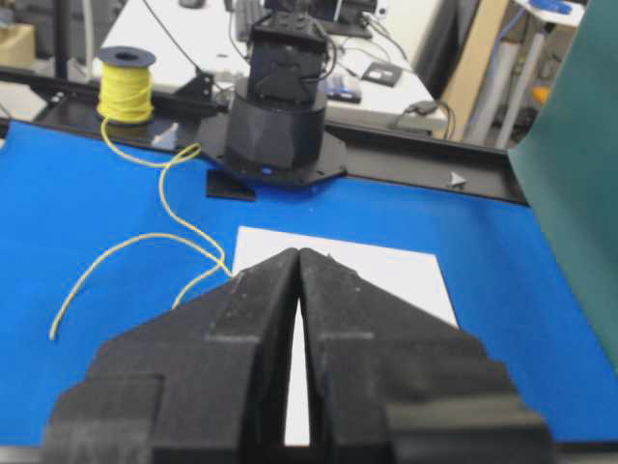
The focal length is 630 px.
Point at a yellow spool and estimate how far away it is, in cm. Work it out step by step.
Location: (126, 81)
Edge pixels: (123, 125), (126, 46)
Apparent size = √((126 - 123)² + (125 - 46)²) = 79 px
Real size ≈ 10.9 cm
Depth = focal length · real size / apparent size = 630 · 10.9 / 79 = 86.9 cm
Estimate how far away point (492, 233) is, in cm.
78.1
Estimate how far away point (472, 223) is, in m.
0.795
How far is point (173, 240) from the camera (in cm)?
64.8
